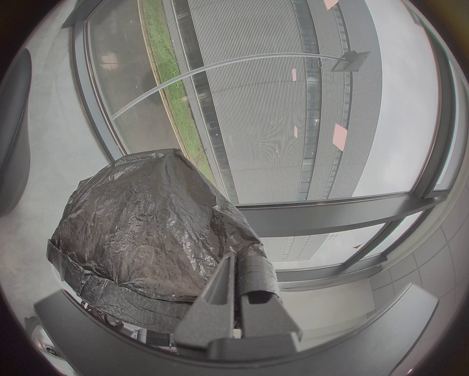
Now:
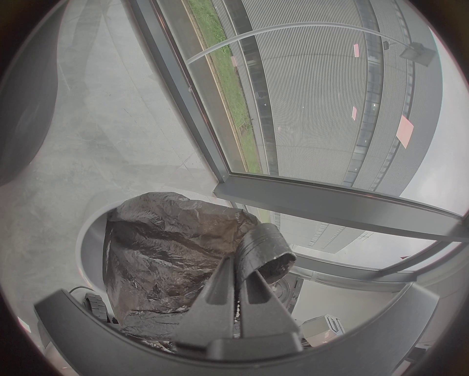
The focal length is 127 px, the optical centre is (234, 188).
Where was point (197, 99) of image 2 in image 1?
[124, 152]
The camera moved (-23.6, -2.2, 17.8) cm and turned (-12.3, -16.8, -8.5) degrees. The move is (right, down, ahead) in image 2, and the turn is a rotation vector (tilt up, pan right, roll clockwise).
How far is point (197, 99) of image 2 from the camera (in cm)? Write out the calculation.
In image 1: (124, 152)
Lens distortion: too large to triangulate
Depth by eye ≈ 46.8 cm
